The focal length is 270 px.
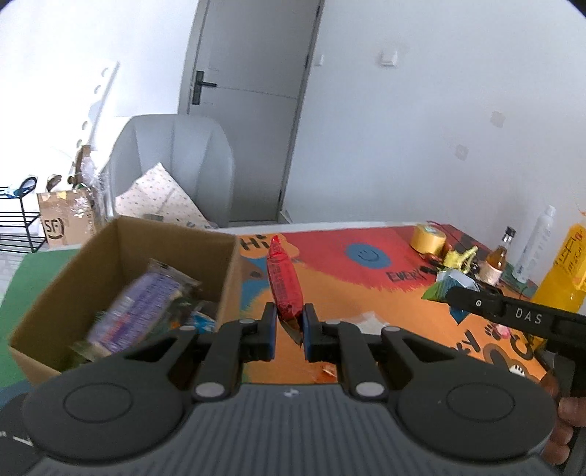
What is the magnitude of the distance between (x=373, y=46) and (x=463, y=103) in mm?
665

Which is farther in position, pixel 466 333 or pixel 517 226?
pixel 517 226

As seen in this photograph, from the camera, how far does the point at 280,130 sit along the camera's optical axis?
1.871m

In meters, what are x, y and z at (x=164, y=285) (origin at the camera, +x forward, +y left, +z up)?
(0.247, 0.123, -0.039)

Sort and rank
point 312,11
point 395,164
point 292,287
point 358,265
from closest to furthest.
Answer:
point 292,287 < point 358,265 < point 395,164 < point 312,11

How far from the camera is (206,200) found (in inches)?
38.26

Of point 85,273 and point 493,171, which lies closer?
point 85,273

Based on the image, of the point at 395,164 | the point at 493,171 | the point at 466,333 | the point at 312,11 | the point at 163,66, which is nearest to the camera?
the point at 466,333

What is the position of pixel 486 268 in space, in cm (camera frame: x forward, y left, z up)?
(48.8, -43.7, -5.1)

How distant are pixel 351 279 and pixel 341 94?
54.02 inches

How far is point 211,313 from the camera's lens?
11.37 inches

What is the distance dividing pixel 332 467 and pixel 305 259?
0.434 metres

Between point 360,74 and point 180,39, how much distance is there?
1.126 meters

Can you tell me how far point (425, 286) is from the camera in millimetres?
457

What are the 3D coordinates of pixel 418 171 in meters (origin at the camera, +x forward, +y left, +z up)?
(1.016, -0.535, 0.308)

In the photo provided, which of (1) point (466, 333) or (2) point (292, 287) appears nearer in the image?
(2) point (292, 287)

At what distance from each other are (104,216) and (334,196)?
149.1 centimetres

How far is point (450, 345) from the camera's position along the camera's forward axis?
1.078 ft

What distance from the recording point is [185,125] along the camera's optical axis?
0.910 metres

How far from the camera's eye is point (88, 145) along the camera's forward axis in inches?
47.69

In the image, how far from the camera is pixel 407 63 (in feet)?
3.124

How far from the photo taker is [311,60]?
1648 millimetres

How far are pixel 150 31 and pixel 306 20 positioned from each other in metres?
1.078
